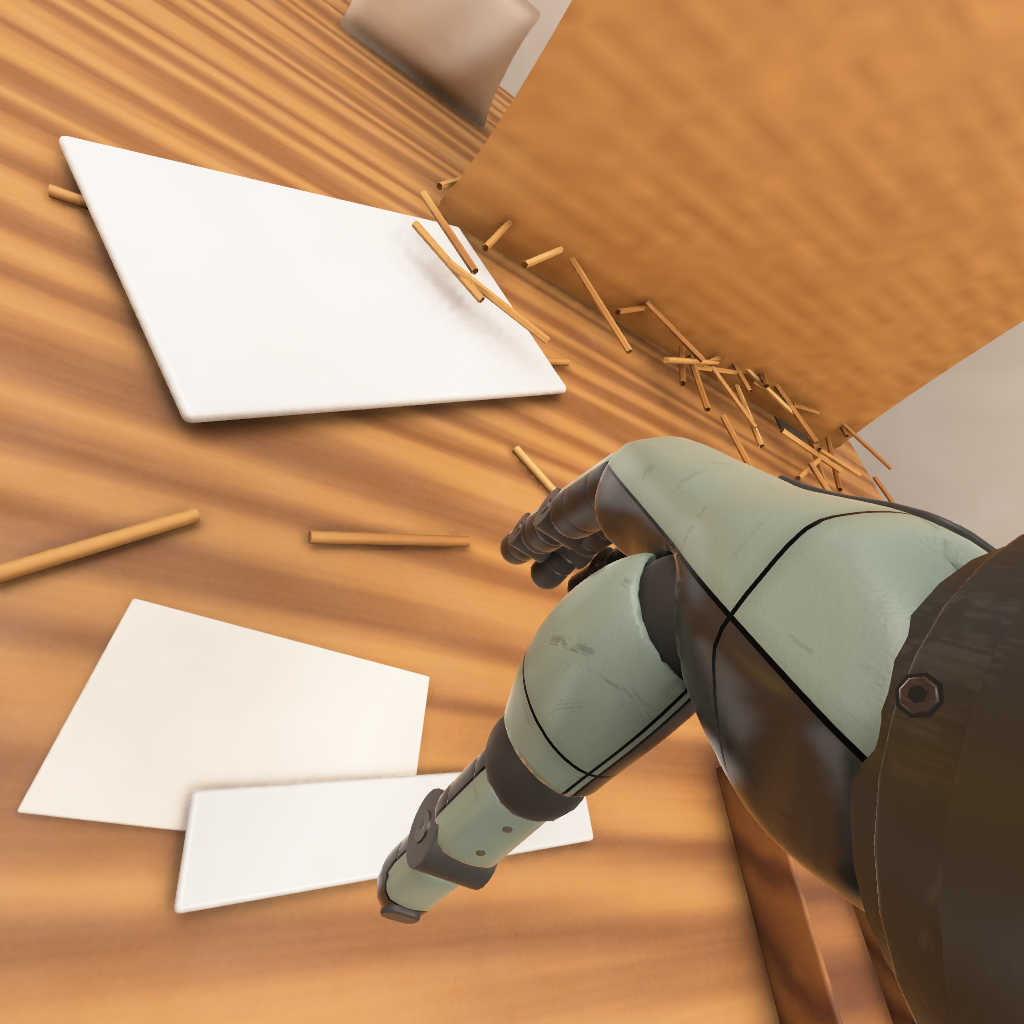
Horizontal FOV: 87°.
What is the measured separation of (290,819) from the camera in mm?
197

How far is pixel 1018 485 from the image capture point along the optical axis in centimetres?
121.9

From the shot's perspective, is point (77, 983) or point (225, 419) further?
point (225, 419)

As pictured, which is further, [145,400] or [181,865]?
[145,400]

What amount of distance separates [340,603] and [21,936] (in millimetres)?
143

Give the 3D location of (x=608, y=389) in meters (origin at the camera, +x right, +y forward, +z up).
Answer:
(0.097, 0.535, 0.123)

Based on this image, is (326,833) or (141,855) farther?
(326,833)

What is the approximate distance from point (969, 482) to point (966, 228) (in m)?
1.027

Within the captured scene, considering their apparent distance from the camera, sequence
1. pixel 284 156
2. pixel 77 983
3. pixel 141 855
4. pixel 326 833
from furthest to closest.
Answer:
pixel 284 156 → pixel 326 833 → pixel 141 855 → pixel 77 983

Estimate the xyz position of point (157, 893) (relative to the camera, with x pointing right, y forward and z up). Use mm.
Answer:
(-115, 172, -123)

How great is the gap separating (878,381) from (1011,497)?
84.5 centimetres

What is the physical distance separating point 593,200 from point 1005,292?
49.9 centimetres

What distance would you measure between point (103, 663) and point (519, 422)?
301 mm

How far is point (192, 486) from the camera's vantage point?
0.816 feet

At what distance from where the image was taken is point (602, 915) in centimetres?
25.0

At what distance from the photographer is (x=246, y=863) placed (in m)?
0.183

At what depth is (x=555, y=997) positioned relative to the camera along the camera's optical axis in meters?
0.221

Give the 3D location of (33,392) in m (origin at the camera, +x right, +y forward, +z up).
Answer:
(-0.208, 0.231, 0.052)

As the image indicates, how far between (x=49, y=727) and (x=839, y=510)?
23.7cm

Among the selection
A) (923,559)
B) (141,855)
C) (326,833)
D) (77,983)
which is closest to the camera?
(923,559)

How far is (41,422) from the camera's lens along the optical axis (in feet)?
0.745

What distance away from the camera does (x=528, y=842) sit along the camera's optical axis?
244mm

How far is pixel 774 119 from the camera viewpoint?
454 millimetres
